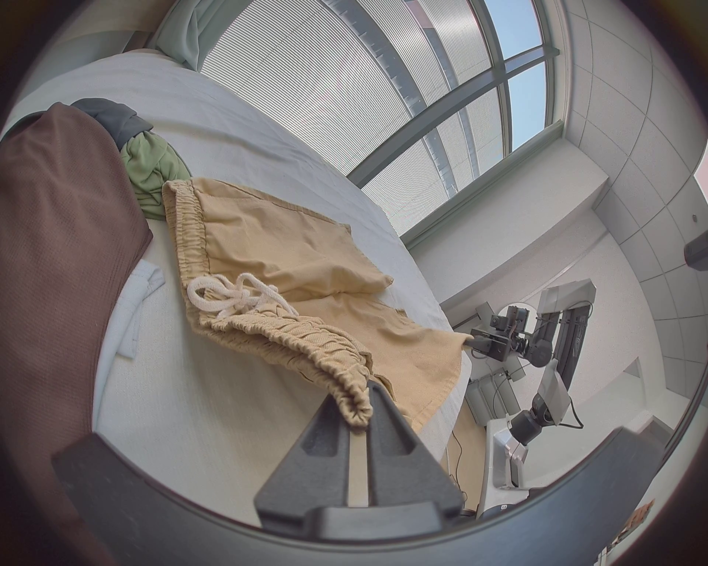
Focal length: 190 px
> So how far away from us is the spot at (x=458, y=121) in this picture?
Roughly 1143 mm from the viewpoint.
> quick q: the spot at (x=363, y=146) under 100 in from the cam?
yes
